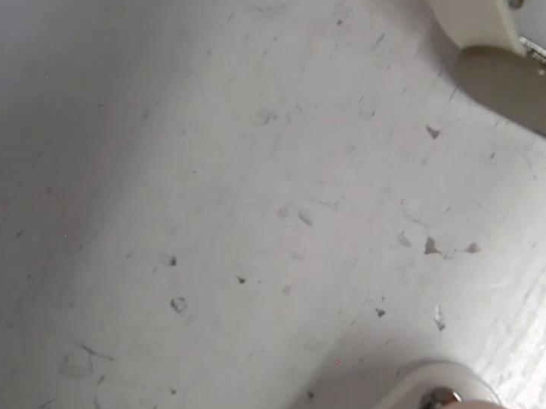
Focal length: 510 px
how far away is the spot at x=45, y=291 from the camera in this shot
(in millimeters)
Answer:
126 millimeters
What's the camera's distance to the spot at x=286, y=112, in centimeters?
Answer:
12.2 centimeters
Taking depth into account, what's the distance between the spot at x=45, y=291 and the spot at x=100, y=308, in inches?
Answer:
0.5 inches
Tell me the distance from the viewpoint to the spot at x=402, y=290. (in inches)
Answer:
4.6 inches
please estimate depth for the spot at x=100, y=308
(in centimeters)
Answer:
12.4 centimeters
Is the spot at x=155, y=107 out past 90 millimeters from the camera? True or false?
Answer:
true
